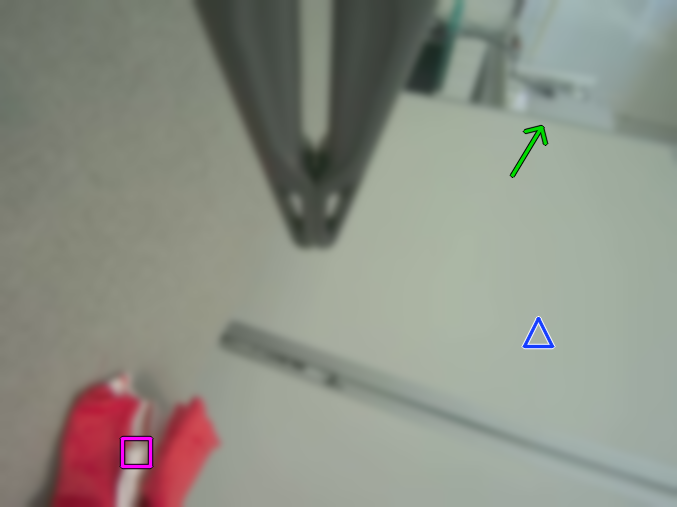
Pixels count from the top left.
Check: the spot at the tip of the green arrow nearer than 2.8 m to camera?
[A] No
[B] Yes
B
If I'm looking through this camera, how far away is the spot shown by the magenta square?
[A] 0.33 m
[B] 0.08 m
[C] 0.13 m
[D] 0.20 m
D
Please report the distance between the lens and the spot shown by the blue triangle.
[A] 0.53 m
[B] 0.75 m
B
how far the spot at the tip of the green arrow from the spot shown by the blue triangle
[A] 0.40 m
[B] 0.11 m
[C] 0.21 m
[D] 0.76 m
D
